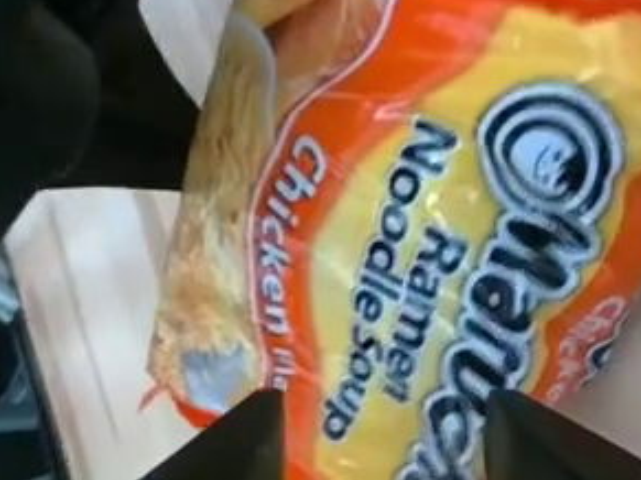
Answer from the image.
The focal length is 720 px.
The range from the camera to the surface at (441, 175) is 11cm.
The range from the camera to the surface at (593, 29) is 10cm.
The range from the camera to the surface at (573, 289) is 11cm.
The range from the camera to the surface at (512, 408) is 9cm.
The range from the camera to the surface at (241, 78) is 14cm.
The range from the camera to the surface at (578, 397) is 13cm.
